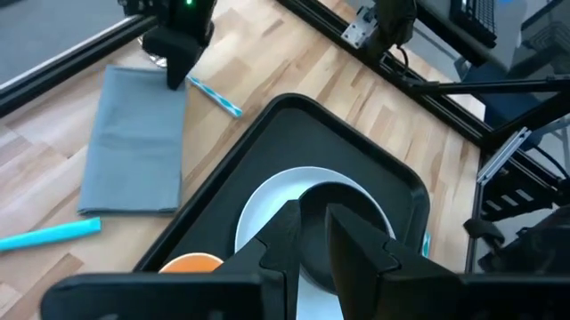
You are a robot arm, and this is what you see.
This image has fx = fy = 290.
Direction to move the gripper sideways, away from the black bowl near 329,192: left.
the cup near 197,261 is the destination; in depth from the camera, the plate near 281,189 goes closer
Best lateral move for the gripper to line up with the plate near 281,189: left.
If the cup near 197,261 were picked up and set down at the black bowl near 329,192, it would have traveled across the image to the right.
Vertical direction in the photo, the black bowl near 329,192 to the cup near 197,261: down.
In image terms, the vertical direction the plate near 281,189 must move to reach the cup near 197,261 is down.
